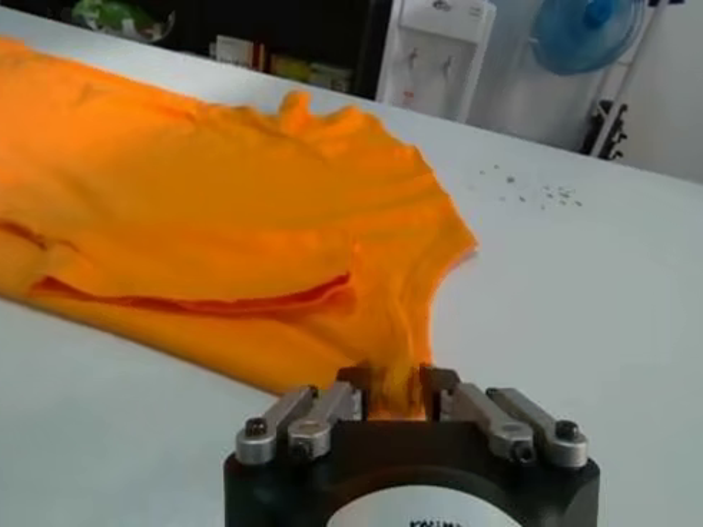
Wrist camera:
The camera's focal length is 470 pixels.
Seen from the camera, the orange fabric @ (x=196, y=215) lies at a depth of 31.5cm.
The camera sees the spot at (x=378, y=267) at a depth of 29.9cm.
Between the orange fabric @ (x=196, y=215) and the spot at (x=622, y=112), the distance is 181.6cm.
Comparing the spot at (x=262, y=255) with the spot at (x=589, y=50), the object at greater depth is the spot at (x=589, y=50).
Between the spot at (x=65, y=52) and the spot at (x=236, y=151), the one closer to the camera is the spot at (x=236, y=151).
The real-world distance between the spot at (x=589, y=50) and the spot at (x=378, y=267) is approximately 131.2cm.
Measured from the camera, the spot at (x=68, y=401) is 19.4cm away.
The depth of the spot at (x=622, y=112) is 166.6cm.
